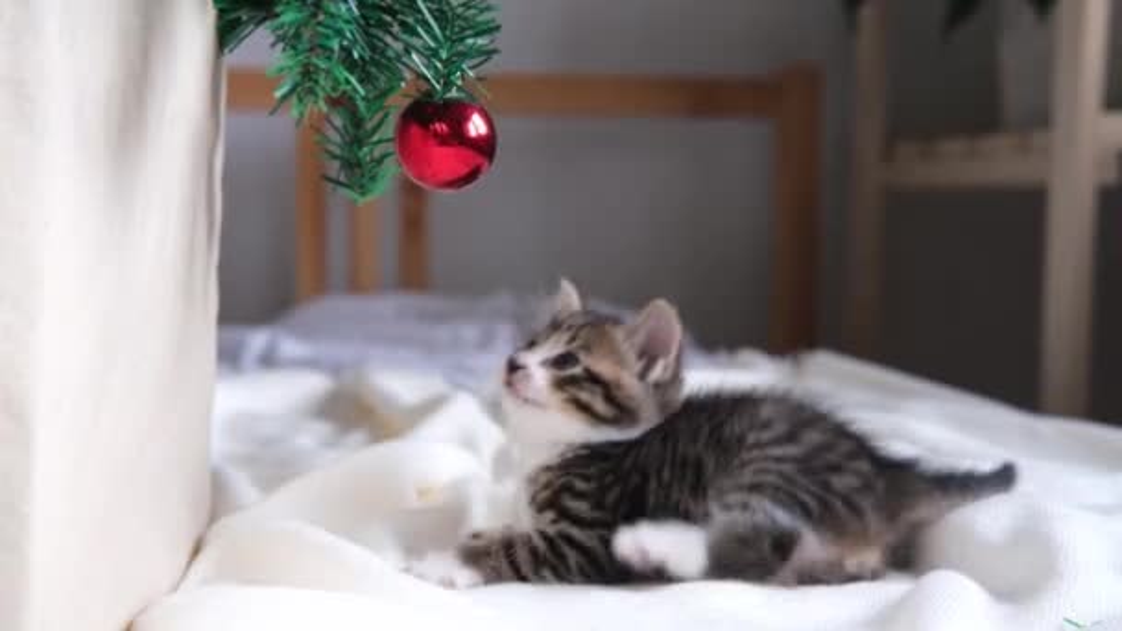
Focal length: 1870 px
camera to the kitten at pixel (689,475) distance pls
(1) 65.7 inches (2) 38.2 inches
(2)
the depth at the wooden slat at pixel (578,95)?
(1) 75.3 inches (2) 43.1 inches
(1)
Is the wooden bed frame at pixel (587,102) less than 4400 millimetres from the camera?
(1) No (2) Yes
(2)
